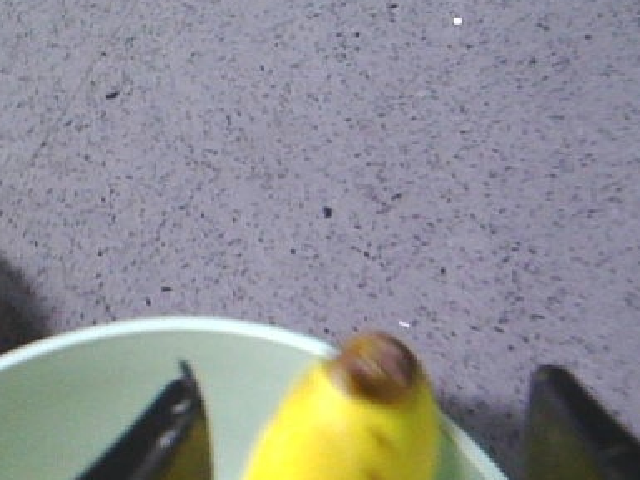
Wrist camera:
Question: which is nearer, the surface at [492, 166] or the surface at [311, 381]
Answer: The surface at [311, 381].

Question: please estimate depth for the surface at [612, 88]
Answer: 13.2 in.

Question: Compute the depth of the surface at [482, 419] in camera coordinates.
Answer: 10.6 in.

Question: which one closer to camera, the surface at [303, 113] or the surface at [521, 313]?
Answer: The surface at [521, 313].

